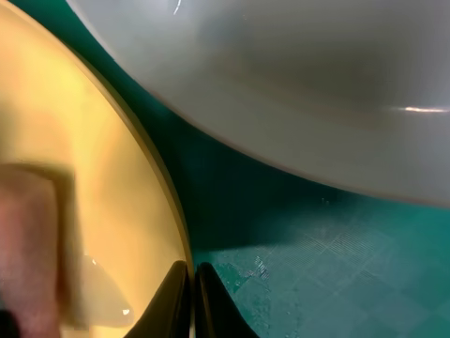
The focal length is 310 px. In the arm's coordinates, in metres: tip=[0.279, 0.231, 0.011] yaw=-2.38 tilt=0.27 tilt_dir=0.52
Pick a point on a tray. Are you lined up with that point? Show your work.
Tray: at (335, 263)
Going straight down, the gripper lands at: (202, 250)
Offset right in the image ≈ 0.043 m
Offset up in the image ≈ 0.003 m
Image right, in the arm's axes = (cos(yaw), sin(yaw)) = (cos(-2.38), sin(-2.38)) = (-0.724, -0.690)
Image up, in the arm's axes = (-sin(yaw), cos(yaw)) = (0.690, -0.724)
Move = offset right × image right + offset up × image up = 0.043 × (-0.724, -0.690) + 0.003 × (0.690, -0.724) = (-0.029, -0.032) m
New position = tip + move = (0.279, 0.231) + (-0.029, -0.032) = (0.250, 0.199) m
Distance to move = √((-0.029)² + (-0.032)²) = 0.043 m
Lined up (within 0.02 m)? 0.043 ≥ 0.02, so no
